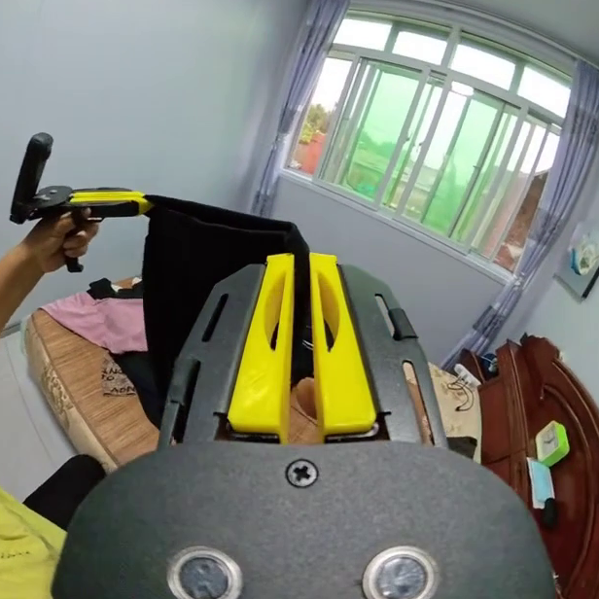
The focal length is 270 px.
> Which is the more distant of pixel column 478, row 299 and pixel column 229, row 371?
Pixel column 478, row 299 is deeper.
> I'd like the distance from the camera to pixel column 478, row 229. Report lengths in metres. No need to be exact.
Pixel column 478, row 229 sits about 2.4 m away.
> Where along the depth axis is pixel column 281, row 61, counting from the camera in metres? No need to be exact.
I'd say 2.4 m.
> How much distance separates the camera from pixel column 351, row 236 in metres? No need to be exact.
Close to 3.0 m.
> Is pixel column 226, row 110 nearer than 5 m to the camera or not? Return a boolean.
true
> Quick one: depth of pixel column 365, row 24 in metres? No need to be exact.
Its depth is about 2.0 m.
